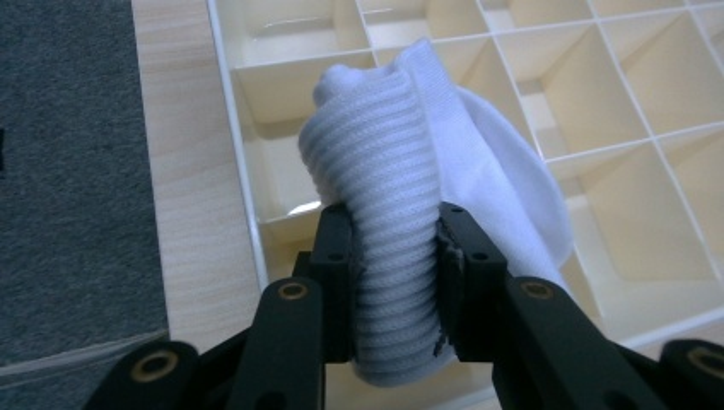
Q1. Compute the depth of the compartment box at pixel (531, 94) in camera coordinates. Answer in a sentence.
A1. The camera is separated from the compartment box at pixel (531, 94) by 8.7 inches.

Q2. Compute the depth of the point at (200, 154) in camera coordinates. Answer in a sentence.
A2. The camera is separated from the point at (200, 154) by 7.3 inches.

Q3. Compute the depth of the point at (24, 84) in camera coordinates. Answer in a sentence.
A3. The camera is separated from the point at (24, 84) by 31.4 inches.

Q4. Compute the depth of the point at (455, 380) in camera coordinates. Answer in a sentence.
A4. The camera is separated from the point at (455, 380) by 6.8 inches.

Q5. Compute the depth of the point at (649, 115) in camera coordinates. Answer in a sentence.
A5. The camera is separated from the point at (649, 115) by 8.7 inches.

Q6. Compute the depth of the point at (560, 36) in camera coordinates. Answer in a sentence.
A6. The camera is separated from the point at (560, 36) by 7.2 inches.

